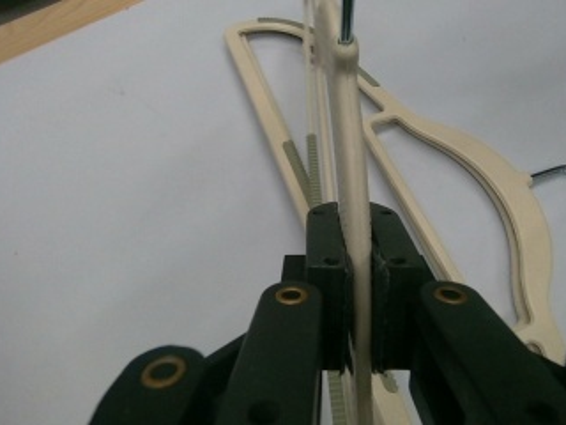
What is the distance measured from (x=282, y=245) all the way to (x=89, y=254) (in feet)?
0.354

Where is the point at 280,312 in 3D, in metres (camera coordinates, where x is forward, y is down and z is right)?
(0.067, 0.017, 0.000)

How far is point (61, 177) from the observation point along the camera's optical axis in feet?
0.822

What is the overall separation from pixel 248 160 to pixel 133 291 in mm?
101

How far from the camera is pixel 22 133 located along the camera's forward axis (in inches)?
10.77

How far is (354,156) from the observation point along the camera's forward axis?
8.6 centimetres

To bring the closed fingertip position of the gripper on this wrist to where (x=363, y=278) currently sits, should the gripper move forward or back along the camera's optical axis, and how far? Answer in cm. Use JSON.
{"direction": "back", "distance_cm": 2.7}

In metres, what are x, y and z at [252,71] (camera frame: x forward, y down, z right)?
(0.279, -0.102, -0.022)

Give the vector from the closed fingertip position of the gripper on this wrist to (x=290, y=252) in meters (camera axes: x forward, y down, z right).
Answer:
(0.097, 0.015, -0.013)

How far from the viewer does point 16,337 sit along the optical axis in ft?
0.655

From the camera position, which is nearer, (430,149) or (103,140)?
(430,149)

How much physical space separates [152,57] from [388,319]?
0.963 feet

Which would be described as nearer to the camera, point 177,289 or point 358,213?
point 358,213

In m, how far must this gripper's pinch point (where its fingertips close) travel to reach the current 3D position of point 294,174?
0.122

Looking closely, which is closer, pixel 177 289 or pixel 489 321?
pixel 489 321

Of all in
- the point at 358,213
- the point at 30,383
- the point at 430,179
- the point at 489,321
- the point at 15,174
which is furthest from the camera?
the point at 15,174

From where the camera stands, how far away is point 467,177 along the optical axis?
22.2 cm

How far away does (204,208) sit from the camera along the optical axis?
229 millimetres

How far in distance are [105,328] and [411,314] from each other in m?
0.171

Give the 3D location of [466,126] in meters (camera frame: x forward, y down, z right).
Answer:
(0.242, -0.056, 0.120)

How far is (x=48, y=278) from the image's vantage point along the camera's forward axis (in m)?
0.214

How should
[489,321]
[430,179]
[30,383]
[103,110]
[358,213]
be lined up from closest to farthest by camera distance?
[489,321] < [358,213] < [30,383] < [430,179] < [103,110]

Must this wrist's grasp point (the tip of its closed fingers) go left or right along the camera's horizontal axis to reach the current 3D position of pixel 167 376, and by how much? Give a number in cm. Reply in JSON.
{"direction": "left", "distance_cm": 3.5}

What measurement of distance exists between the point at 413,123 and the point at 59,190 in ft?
0.742

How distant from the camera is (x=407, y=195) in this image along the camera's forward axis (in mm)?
217

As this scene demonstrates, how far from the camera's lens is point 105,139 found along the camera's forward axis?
264 mm

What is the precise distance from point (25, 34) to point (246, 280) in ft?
1.104
